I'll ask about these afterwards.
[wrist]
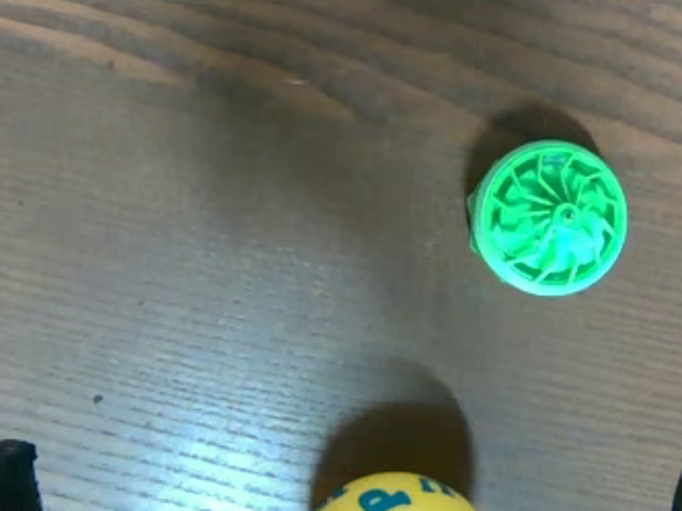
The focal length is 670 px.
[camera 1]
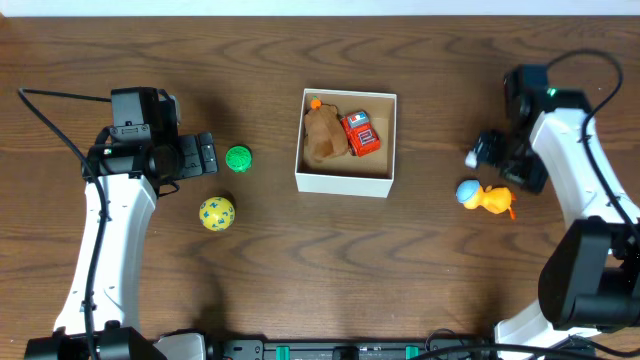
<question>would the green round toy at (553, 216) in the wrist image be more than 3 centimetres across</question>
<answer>Yep</answer>
